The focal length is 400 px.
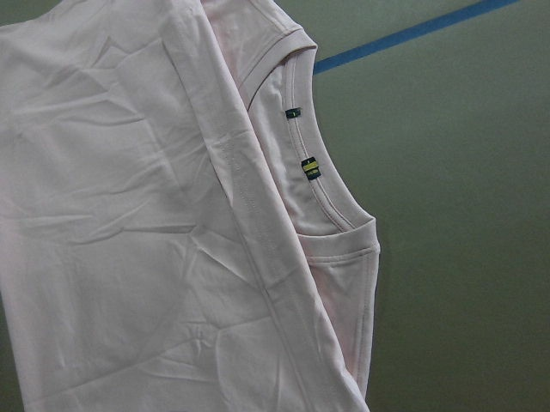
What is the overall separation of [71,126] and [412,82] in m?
0.323

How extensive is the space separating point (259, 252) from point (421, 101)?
6.80 inches

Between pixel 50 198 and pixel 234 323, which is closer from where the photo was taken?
pixel 234 323

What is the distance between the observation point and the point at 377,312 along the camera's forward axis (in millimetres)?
293

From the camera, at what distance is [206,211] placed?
343mm

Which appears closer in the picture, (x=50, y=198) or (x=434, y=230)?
(x=434, y=230)

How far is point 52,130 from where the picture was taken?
0.403 meters

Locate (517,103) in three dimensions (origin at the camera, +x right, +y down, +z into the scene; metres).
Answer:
(0.173, -0.073, 0.284)

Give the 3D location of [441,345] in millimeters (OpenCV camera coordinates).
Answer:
(115, 99, 278)

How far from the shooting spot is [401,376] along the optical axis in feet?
0.926

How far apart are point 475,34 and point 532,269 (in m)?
0.176

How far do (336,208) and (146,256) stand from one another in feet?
0.569

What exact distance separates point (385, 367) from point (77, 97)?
1.236ft

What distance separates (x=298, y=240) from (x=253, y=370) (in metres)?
0.108

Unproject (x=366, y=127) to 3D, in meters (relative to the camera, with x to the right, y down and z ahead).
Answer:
(0.071, -0.061, 0.314)

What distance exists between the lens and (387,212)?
301 mm

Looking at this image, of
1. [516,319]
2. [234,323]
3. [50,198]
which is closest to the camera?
[516,319]

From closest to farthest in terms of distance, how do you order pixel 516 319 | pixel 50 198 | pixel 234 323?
pixel 516 319 → pixel 234 323 → pixel 50 198

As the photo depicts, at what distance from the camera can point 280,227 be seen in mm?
316

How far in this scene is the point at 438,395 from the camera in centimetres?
27.4

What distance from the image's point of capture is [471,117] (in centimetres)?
29.2

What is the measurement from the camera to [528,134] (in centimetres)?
27.9

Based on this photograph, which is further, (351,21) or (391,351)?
(351,21)
